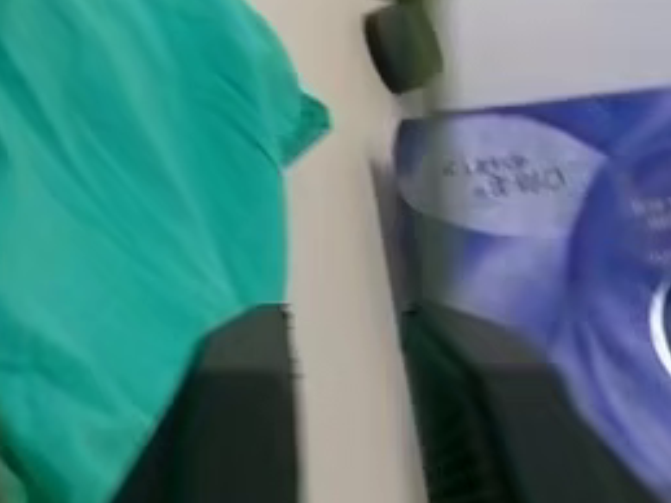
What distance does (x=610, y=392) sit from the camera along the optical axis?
1.726ft

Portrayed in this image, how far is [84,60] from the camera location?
34.8cm

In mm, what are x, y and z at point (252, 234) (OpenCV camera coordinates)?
(-36, -7, 431)

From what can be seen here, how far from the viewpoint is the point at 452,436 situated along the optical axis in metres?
0.08

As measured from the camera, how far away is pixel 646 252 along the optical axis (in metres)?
0.54

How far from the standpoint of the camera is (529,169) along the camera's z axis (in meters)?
0.58

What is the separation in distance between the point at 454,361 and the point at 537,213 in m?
0.50

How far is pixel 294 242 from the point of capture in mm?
528

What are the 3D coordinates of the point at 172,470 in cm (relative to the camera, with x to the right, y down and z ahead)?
(-1.1, 1.5, 7.1)

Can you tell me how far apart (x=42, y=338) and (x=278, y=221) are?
0.20m

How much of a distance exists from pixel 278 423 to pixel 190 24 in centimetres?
37.9

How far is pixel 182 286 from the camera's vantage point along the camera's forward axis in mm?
360

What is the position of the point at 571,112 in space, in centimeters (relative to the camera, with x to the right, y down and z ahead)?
(12.8, -7.6, 57.2)

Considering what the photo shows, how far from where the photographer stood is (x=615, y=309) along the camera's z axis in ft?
1.76

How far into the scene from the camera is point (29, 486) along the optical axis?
0.815ft
